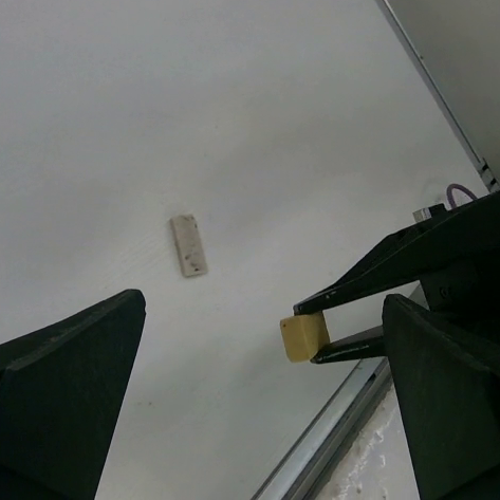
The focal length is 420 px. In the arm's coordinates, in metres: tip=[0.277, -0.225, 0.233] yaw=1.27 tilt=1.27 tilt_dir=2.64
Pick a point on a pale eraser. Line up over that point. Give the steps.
Pale eraser: at (188, 244)
Where the gripper would land: (121, 347)
Error right in the picture ≈ 0.042 m
Error up in the picture ≈ 0.090 m
Picture right, in the arm's axes = (cos(yaw), sin(yaw)) = (cos(1.27), sin(1.27)) = (0.296, 0.955)
Picture up, in the arm's axes = (-sin(yaw), cos(yaw)) = (-0.955, 0.296)
Move = error right · picture right + error up · picture up = 0.042 · (0.296, 0.955) + 0.090 · (-0.955, 0.296) = (-0.074, 0.067) m
New position = tip + move = (0.277, -0.225) + (-0.074, 0.067) = (0.203, -0.158) m
Distance to move = √((-0.074)² + 0.067²) = 0.100 m
Lined up before the move (within 0.02 m)? 0.100 ≥ 0.02, so no
